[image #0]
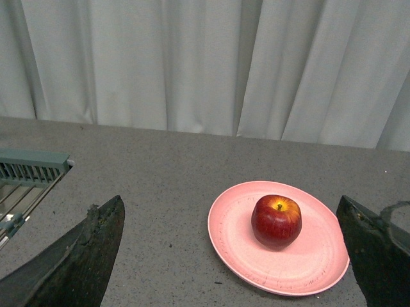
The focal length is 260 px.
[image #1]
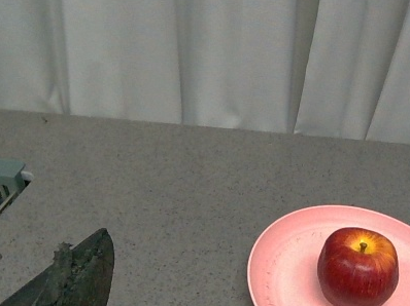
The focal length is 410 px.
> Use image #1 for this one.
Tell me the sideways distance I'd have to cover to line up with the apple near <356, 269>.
Right: 0.093 metres
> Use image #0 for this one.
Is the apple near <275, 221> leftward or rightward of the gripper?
Right
